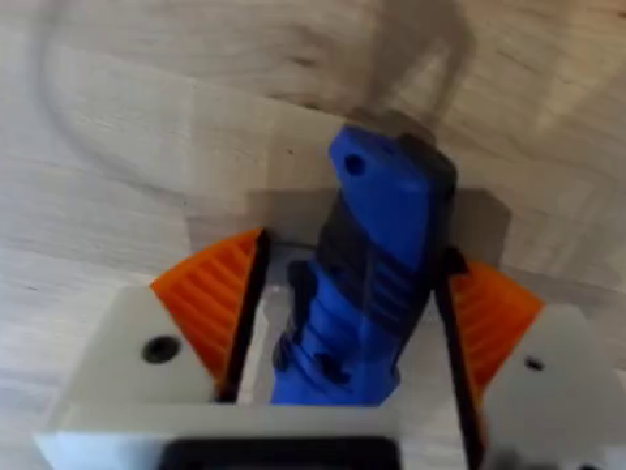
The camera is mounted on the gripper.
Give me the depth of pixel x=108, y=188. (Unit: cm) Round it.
About 19 cm.
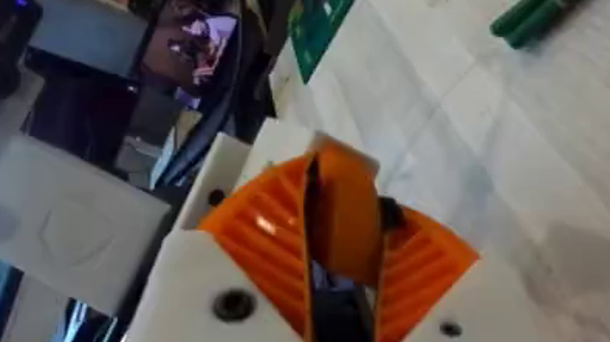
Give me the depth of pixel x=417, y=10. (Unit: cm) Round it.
About 53 cm.
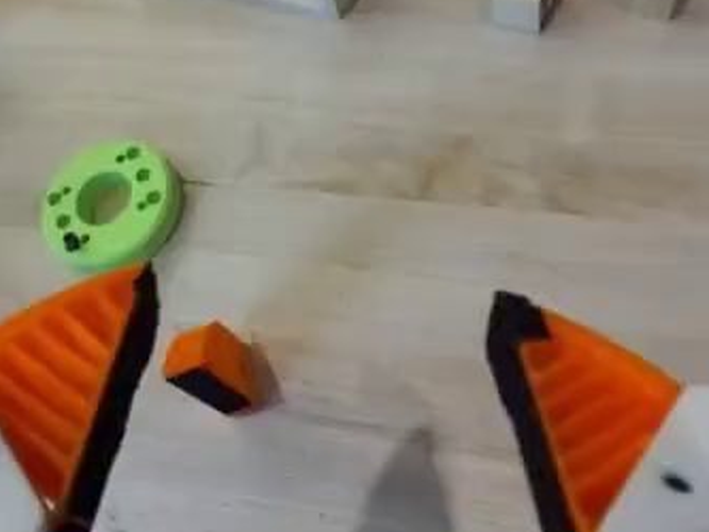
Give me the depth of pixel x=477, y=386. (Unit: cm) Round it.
About 40 cm.
